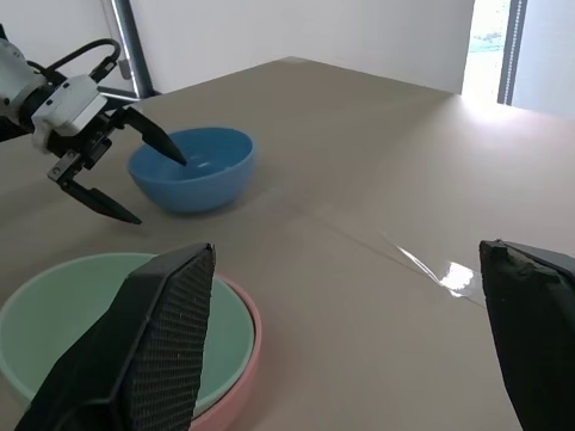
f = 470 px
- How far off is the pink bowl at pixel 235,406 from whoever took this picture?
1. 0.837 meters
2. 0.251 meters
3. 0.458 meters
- 2
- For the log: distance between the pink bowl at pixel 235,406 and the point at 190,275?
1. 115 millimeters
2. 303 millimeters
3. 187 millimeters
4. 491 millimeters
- 3
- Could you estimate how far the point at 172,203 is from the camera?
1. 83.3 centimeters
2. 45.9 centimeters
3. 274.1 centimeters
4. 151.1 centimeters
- 2
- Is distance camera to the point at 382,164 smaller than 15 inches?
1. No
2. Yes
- 1
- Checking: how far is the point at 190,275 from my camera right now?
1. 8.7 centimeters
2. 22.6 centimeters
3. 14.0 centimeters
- 1
